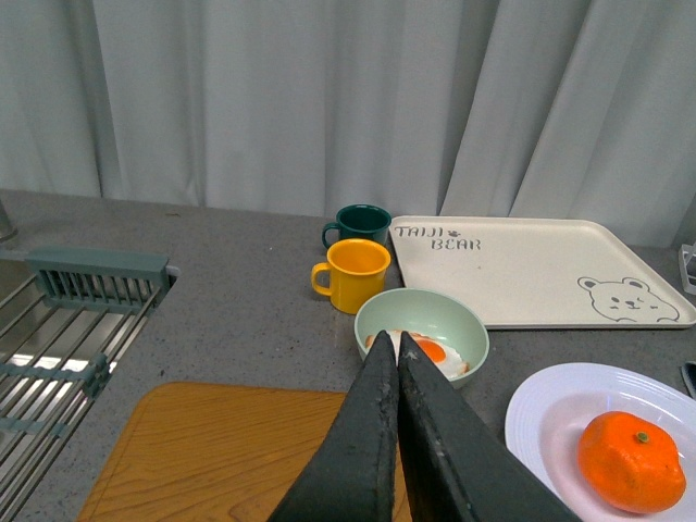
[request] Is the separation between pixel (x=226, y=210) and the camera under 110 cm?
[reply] Yes.
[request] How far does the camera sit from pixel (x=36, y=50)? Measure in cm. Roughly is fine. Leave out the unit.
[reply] 62
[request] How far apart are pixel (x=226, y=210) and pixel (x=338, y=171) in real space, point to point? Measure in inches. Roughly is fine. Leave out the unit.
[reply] 9
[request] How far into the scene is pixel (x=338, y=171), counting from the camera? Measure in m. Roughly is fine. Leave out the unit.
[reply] 0.70
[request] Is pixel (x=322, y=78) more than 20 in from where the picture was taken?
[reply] Yes.
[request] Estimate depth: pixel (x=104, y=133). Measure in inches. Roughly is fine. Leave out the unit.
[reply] 28
